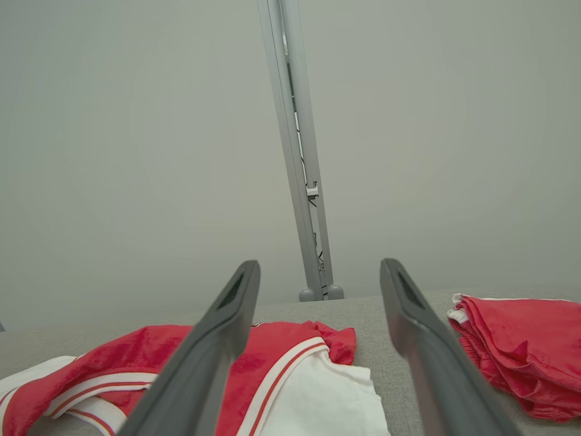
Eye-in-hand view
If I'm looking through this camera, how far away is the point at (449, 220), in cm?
63.8 centimeters
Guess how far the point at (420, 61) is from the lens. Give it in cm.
57.3 centimeters
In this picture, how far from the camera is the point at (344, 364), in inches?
10.3 inches
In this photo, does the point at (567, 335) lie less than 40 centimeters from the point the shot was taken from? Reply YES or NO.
YES
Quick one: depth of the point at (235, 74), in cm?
62.8 centimeters
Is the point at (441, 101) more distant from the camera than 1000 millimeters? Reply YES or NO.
NO
